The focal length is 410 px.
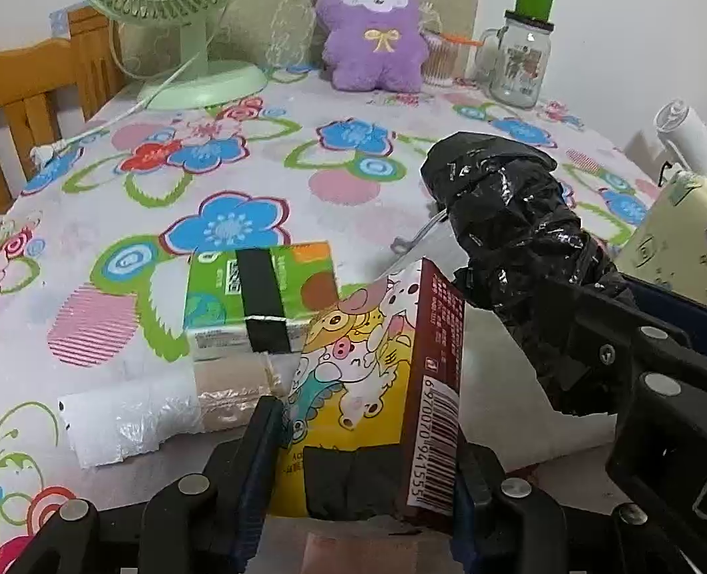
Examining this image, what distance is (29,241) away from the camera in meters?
0.234

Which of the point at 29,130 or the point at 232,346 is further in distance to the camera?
the point at 29,130

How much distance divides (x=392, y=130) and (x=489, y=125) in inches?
5.38

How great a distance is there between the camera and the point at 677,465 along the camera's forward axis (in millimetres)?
40

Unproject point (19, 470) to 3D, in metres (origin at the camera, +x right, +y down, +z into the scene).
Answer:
(-0.151, 0.081, 0.125)

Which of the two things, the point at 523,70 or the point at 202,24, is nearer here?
the point at 202,24

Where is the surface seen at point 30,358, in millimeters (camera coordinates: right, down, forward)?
(-173, 37, 168)

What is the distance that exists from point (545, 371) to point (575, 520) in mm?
59

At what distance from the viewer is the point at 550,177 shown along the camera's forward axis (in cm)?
13.5

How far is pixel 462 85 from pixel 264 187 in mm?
441

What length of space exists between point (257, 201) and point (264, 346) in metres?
0.135

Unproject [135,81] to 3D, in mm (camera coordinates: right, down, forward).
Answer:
(-342, -328, 523)

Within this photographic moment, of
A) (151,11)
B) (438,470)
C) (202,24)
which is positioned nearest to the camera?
(438,470)

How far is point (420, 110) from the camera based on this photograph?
452mm

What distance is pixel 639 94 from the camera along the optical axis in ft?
2.153

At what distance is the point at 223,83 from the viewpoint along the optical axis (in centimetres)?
43.5

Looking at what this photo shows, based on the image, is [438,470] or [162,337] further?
[162,337]

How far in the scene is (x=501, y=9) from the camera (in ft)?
1.769

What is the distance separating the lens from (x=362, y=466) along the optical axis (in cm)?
8.2

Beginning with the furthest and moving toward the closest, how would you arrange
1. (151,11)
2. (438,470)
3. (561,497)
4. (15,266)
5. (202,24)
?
(202,24) → (151,11) → (15,266) → (561,497) → (438,470)

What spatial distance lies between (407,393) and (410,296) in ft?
0.096

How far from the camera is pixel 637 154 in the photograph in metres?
0.765

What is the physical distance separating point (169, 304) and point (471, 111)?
17.28 inches
